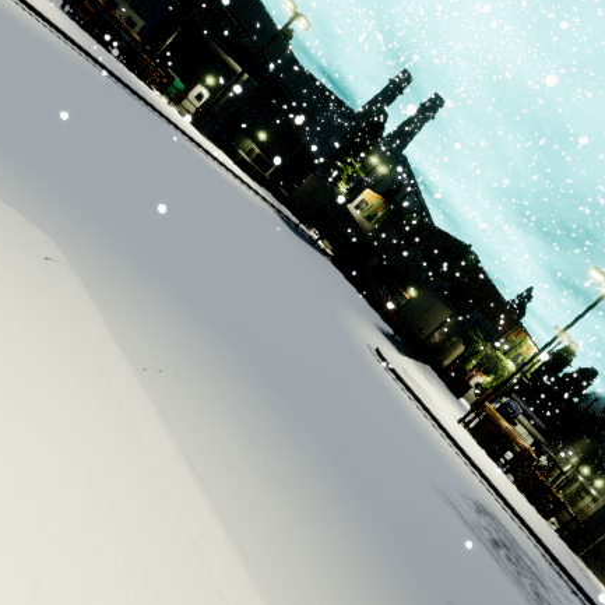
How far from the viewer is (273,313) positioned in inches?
464

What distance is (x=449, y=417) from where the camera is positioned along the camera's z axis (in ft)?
68.6

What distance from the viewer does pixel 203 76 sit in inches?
1243

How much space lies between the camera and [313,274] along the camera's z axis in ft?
78.0

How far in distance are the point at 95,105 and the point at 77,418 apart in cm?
1325

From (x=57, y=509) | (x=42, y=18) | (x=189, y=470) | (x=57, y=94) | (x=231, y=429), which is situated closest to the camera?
(x=57, y=509)

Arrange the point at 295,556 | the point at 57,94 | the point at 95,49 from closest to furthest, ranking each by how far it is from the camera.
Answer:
the point at 295,556, the point at 57,94, the point at 95,49

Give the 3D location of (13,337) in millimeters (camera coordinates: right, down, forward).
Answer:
(-2380, 286, 3924)

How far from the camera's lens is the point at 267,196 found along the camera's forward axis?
34984mm

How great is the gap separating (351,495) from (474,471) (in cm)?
1142

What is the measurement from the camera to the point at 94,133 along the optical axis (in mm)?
11667

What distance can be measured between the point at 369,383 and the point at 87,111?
11.4 meters

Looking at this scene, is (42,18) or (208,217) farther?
(42,18)

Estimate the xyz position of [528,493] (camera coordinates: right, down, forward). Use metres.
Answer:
(11.32, 9.53, 21.50)

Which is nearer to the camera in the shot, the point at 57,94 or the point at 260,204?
the point at 57,94

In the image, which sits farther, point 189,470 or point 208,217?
point 208,217

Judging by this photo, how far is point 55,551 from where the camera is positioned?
2848 millimetres

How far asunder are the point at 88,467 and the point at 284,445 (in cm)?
364

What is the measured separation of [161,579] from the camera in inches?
127

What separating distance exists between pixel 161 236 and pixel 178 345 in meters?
3.82

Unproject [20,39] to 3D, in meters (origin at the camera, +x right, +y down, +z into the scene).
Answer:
(-7.79, -7.32, 13.07)

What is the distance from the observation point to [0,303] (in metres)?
4.11

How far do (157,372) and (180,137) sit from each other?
20845 millimetres
